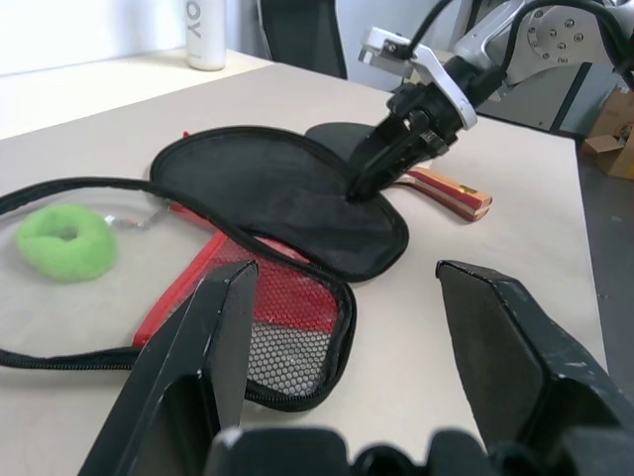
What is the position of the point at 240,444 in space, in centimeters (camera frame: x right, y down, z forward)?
(-1.0, 2.8, 5.4)

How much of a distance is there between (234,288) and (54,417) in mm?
174

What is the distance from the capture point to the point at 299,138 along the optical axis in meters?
0.466

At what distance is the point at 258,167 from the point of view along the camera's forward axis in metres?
0.404

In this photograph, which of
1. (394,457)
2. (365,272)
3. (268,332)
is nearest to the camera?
(394,457)

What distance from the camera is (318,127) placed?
52.6 cm

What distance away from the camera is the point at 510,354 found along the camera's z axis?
0.068m

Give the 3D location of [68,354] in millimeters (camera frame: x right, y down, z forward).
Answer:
(-139, 65, 217)

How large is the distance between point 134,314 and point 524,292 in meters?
0.234

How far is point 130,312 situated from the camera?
24.7 centimetres

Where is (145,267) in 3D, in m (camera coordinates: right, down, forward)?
(-0.122, 0.020, 0.279)

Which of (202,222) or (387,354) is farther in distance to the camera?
(202,222)

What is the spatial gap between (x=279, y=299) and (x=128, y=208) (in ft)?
0.538

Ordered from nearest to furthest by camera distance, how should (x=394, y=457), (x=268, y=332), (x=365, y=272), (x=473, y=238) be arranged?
1. (x=394, y=457)
2. (x=268, y=332)
3. (x=365, y=272)
4. (x=473, y=238)

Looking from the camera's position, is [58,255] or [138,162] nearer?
[58,255]

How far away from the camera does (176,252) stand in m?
0.297

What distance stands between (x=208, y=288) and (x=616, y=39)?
32.9 centimetres

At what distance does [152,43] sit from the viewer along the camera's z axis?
0.765m

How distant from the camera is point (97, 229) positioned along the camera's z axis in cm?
28.5

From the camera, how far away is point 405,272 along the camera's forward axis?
0.319m

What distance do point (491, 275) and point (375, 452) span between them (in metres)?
0.046

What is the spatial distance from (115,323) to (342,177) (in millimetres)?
260

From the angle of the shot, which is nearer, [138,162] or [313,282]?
[313,282]
